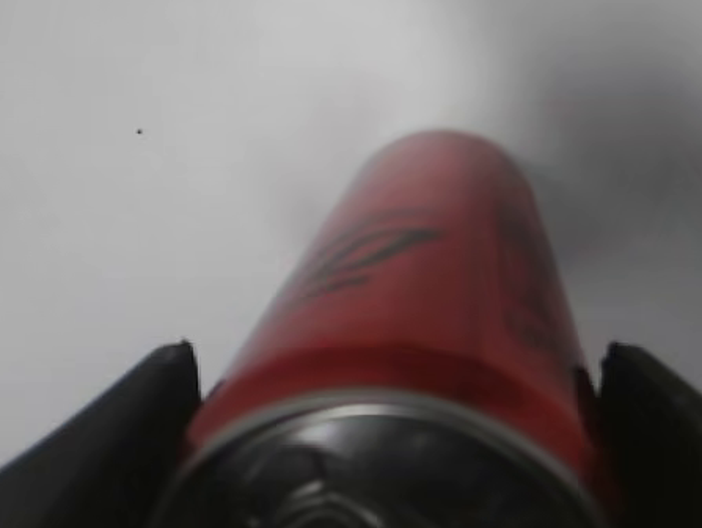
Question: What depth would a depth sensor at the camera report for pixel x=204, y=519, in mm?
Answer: 92

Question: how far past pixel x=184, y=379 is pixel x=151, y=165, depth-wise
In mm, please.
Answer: 99

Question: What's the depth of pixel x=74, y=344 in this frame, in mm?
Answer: 236

